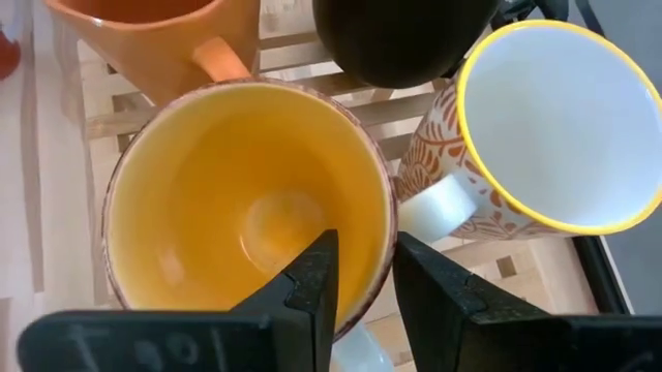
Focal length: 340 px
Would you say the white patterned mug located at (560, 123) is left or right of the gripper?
Going by the photo, right.
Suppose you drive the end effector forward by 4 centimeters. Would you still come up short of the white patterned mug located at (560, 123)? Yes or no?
yes
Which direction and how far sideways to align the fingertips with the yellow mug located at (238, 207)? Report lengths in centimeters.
Around 5.4 centimeters left.
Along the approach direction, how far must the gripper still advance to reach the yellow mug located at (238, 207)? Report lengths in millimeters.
Looks like 41 millimeters.
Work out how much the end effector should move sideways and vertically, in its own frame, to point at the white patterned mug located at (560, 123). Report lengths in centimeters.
Move 8.9 centimeters right and 3.0 centimeters up.
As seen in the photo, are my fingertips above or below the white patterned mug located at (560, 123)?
The fingertips appear below the white patterned mug located at (560, 123) in the photo.
